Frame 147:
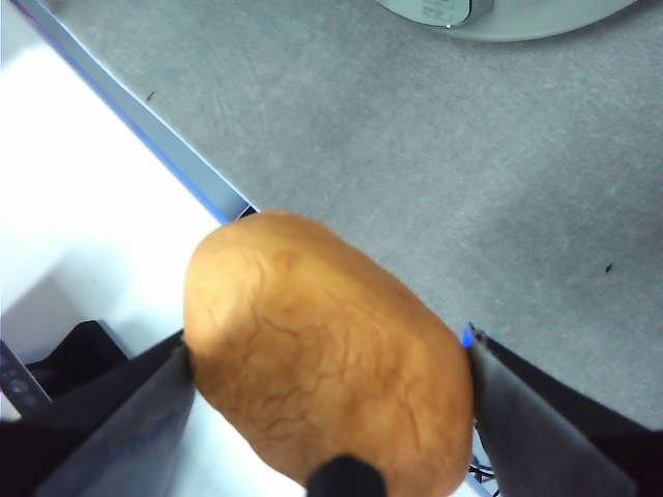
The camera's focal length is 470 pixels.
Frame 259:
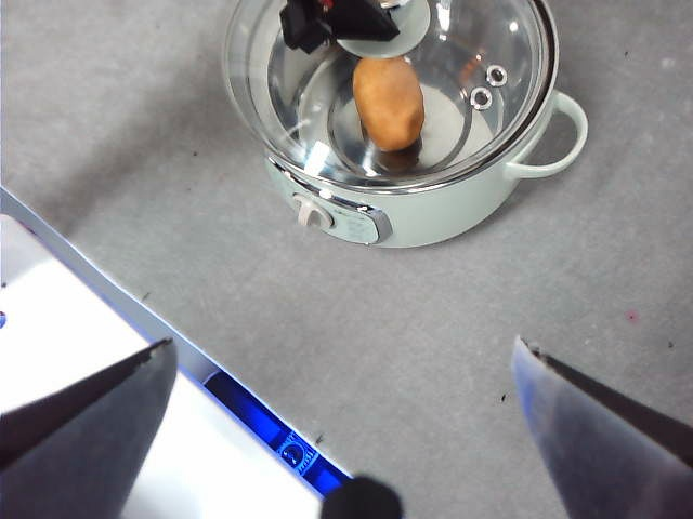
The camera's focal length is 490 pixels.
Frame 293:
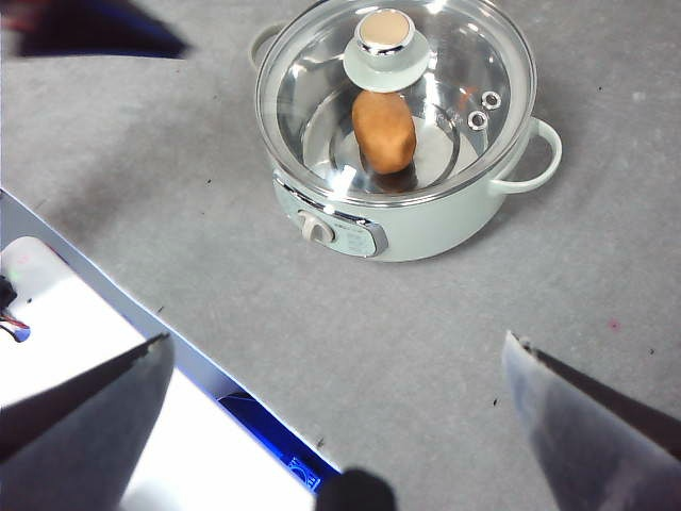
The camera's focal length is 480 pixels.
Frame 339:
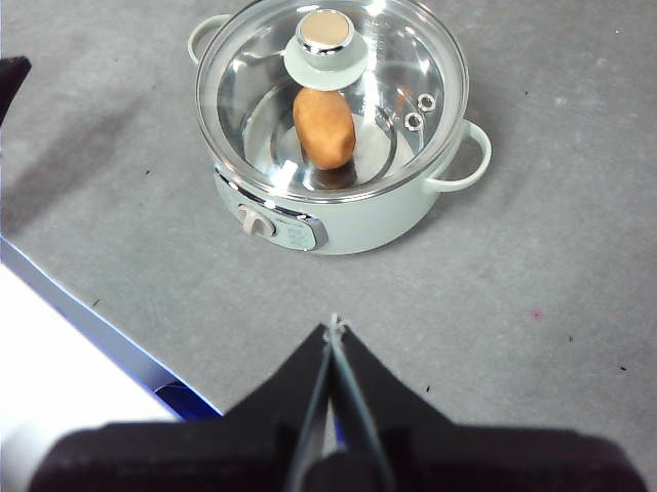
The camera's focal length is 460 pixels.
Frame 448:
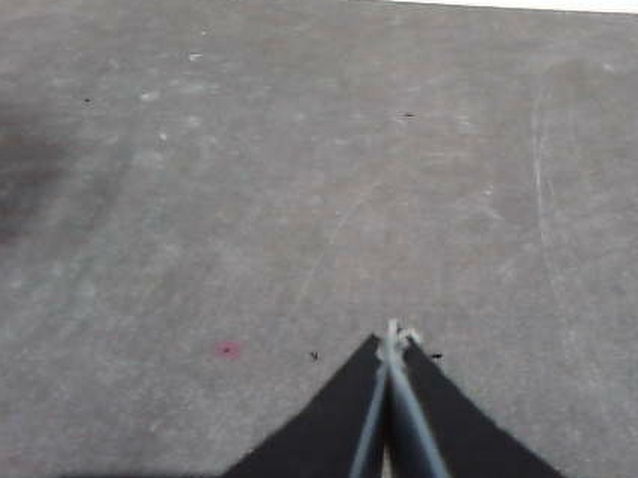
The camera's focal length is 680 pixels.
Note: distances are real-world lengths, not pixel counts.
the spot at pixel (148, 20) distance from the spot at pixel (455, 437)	617mm
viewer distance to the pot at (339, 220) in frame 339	398mm
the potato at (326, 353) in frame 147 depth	99mm
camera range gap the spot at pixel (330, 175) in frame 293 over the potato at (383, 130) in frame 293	79mm
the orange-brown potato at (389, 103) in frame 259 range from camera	396mm
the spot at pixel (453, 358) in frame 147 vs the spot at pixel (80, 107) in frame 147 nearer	the spot at pixel (453, 358) in frame 147
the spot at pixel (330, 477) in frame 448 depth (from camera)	80mm
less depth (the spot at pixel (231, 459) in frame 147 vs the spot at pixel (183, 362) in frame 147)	the spot at pixel (183, 362) in frame 147
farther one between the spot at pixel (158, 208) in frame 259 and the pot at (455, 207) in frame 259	the spot at pixel (158, 208) in frame 259
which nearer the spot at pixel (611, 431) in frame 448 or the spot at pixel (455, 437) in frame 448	the spot at pixel (455, 437) in frame 448
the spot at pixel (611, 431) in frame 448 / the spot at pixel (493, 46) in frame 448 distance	441mm
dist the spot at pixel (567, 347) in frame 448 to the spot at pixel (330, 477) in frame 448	245mm
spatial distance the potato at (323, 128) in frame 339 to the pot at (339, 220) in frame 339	94mm
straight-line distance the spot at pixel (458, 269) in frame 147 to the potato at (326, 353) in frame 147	232mm
